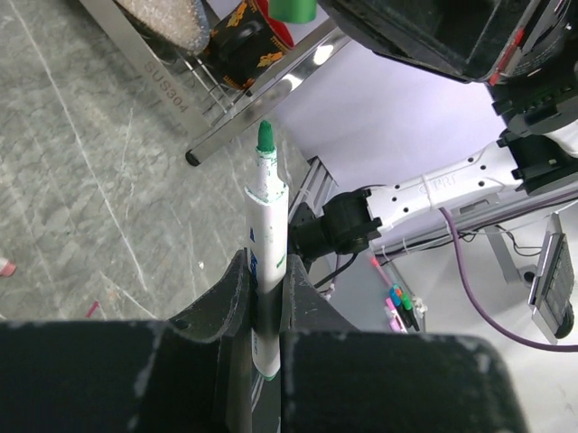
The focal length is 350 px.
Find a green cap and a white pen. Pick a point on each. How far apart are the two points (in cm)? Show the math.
Green cap: pixel (287, 15), depth: about 9.0 cm
White pen: pixel (267, 191), depth: about 9.5 cm
Offset across the image: about 4.5 cm
Depth offset = 9.5 - 9.0 = 0.5 cm
Distance = sqrt(offset across the image^2 + depth offset^2) = sqrt(4.5^2 + 0.5^2) = 4.5 cm
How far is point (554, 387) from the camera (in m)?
1.107
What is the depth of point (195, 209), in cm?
45.0
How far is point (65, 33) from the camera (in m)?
0.391
